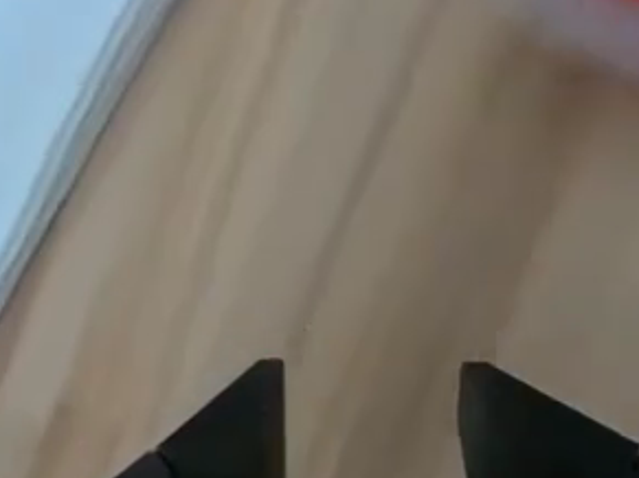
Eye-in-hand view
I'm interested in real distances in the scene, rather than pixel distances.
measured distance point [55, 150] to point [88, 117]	1.4 centimeters
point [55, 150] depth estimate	22.1 centimeters
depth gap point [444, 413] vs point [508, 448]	9.5 centimeters
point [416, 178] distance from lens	19.2 centimeters
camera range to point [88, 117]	22.2 centimeters
